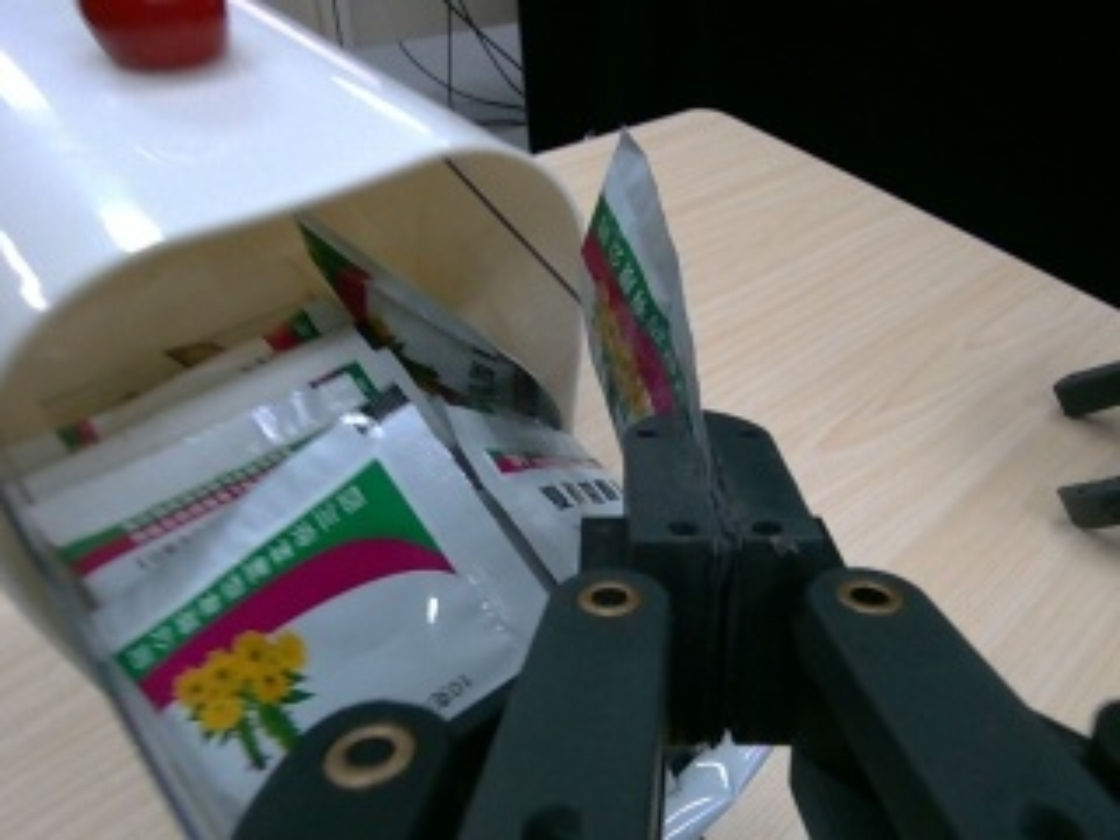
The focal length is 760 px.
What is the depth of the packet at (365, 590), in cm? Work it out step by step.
Actual span: about 6.6 cm
Edge pixels: (161, 727), (484, 512)
Apparent span = sqrt((484 - 161)^2 + (727 - 512)^2) = 388 px
Depth = focal length * actual span / apparent span = 760 * 6.6 / 388 = 12.9 cm
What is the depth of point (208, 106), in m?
0.143
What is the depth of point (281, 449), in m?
0.172
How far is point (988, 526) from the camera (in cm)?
36.7
